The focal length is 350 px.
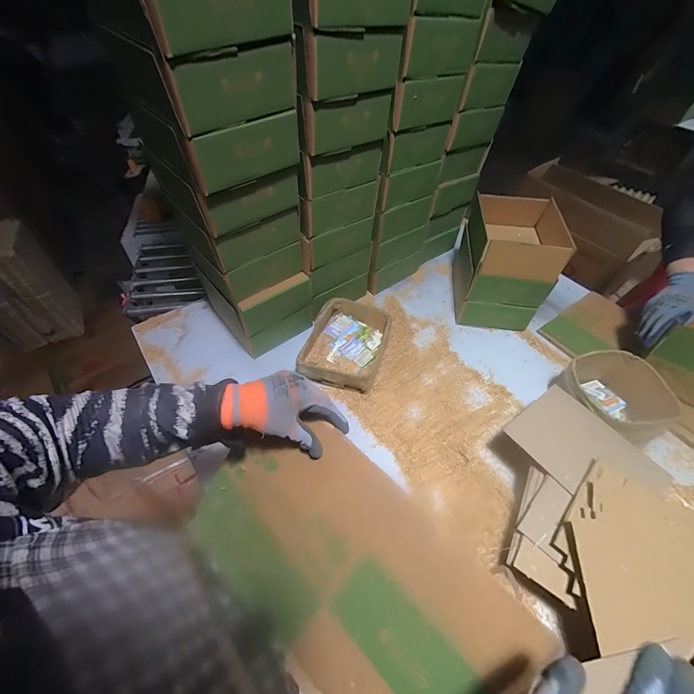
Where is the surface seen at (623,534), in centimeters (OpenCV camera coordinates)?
(42.0, 28.4, 52.5)

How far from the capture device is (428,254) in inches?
44.93

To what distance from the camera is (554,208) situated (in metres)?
0.934

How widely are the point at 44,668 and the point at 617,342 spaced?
118.6 centimetres

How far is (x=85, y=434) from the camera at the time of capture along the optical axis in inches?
14.86

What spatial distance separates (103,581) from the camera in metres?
0.248

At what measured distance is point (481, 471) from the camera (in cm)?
70.3

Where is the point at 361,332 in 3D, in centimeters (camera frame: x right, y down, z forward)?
(3.9, -3.8, 90.3)

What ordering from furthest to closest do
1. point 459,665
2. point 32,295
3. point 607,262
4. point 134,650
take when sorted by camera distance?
point 32,295 > point 607,262 > point 459,665 > point 134,650

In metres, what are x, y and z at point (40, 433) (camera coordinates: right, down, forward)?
(-0.299, 0.085, 0.337)

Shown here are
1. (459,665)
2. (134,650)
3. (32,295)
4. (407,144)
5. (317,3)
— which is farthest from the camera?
(32,295)

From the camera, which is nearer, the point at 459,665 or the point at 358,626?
the point at 459,665

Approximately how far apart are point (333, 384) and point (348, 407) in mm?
65

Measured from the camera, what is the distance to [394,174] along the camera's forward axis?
32.04 inches

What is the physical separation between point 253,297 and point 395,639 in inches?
26.00

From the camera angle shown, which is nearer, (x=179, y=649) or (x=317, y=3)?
(x=179, y=649)

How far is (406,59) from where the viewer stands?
2.101ft

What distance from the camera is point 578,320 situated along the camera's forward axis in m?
0.986

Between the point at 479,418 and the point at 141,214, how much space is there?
159.8cm

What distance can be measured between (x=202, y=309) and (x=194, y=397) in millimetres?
704

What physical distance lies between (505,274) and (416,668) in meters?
0.774

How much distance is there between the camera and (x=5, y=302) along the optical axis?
176.4 cm

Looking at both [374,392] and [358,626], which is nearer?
[358,626]
